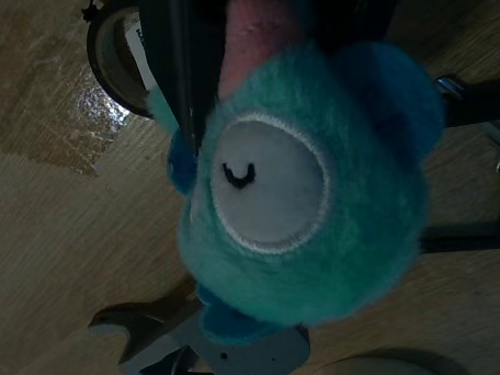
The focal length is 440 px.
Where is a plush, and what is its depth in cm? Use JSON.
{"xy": [304, 186], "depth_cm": 6.2}
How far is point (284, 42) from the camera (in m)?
0.06
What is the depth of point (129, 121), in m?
0.18
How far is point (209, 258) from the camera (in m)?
0.07
